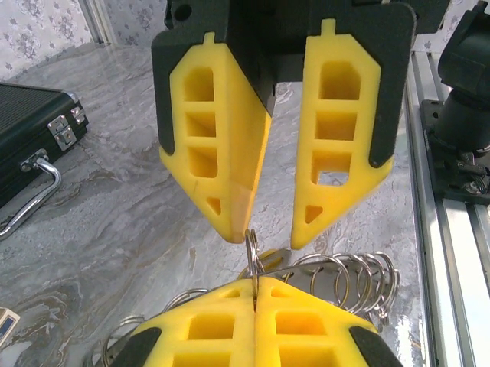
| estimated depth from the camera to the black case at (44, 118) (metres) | 0.355 |
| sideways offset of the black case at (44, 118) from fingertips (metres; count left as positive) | 0.248 |
